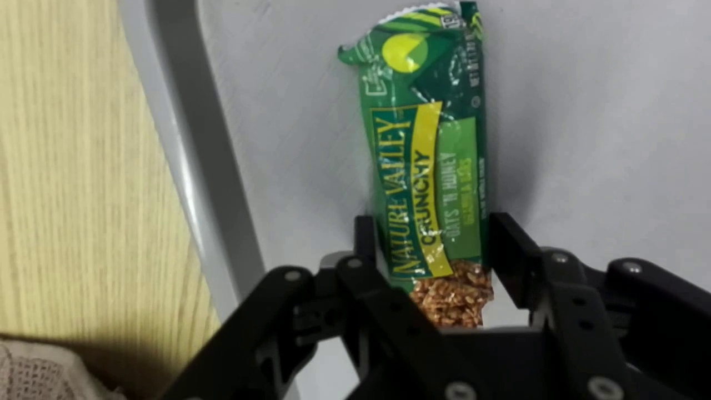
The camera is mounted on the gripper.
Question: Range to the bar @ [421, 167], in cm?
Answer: Estimated at 13.8 centimeters.

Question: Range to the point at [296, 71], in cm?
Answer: Estimated at 15.4 centimeters.

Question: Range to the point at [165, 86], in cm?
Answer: Estimated at 14.2 centimeters.

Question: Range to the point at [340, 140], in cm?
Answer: Estimated at 16.2 centimeters.

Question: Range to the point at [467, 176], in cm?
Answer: Estimated at 14.0 centimeters.

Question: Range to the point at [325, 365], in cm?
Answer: Estimated at 19.9 centimeters.

